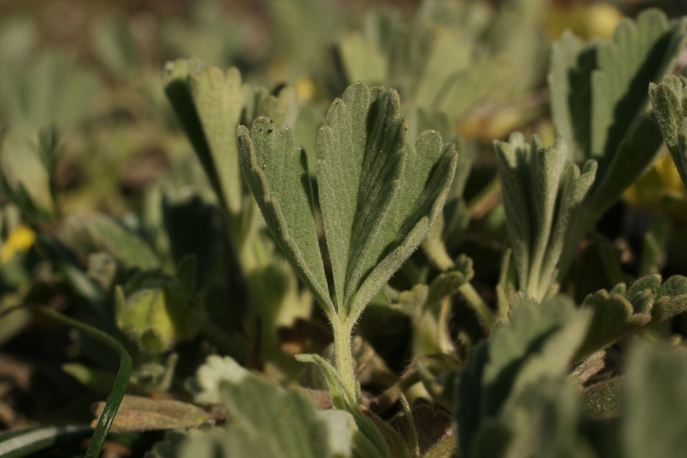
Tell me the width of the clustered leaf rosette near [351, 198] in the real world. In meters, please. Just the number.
0.017
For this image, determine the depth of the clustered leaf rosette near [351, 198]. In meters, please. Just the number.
0.085
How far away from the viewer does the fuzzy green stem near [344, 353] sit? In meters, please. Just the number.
0.082
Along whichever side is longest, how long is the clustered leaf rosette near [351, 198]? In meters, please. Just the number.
0.026
